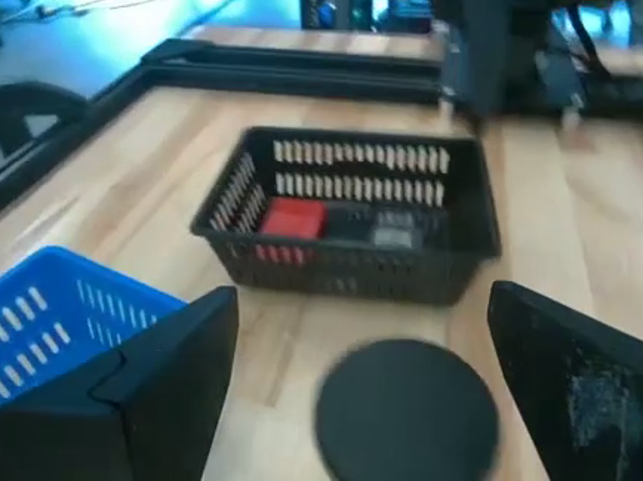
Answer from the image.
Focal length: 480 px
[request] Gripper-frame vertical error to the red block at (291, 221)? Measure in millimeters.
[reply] 50 millimeters down.
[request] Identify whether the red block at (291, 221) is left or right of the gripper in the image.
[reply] Left.
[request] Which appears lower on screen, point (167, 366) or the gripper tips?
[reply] Point (167, 366).
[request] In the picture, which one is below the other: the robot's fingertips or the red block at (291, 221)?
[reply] The robot's fingertips.
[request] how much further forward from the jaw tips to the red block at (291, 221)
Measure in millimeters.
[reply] About 190 millimeters.
